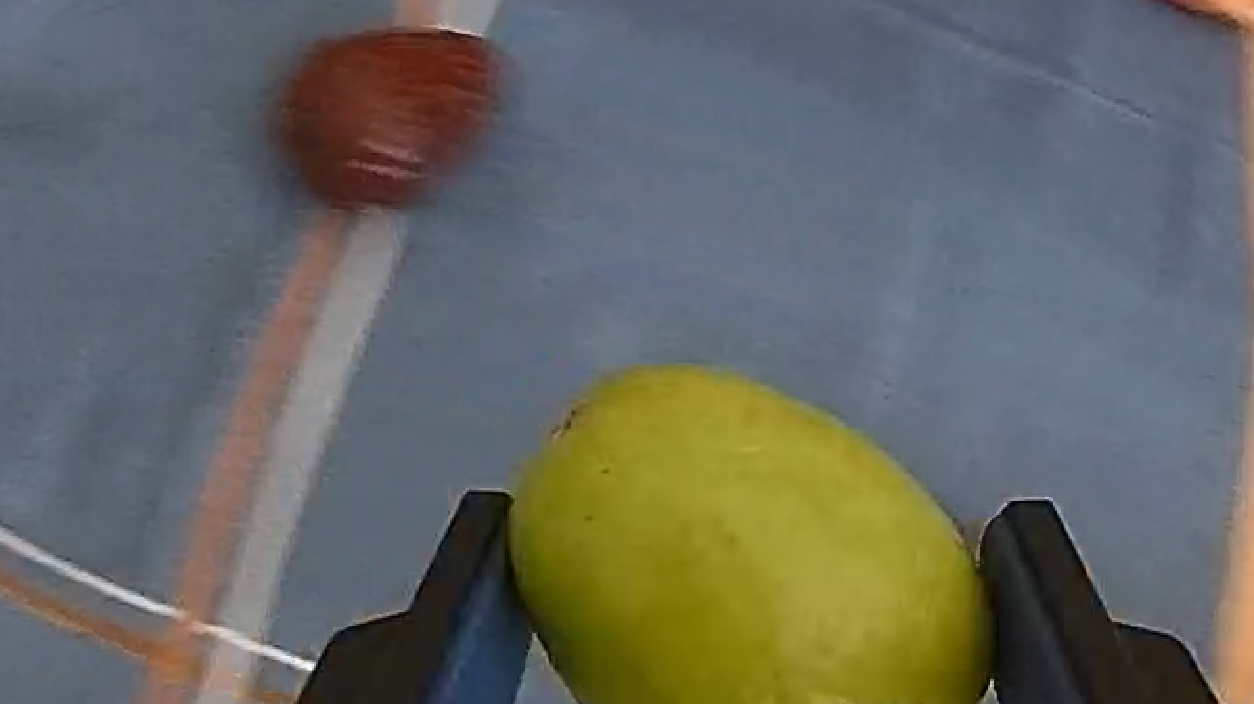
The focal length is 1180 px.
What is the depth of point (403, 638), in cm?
8.7
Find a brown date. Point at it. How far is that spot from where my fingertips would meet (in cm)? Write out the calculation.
Where the fingertips would meet: at (739, 515), depth ~ 13.1 cm
Brown date: at (378, 113), depth ~ 20.7 cm
Forward = object depth - fingertip depth = 20.7 - 13.1 = 7.6 cm
Right of the fingertips ~ -6.6 cm
Down from the fingertips ~ -5.2 cm
Straight-line distance = sqrt(forward**2 + right**2 + down**2) = sqrt(7.6**2 + (-6.6)**2 + (-5.2)**2) = 11.3 cm
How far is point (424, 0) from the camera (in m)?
0.243
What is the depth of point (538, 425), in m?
0.214
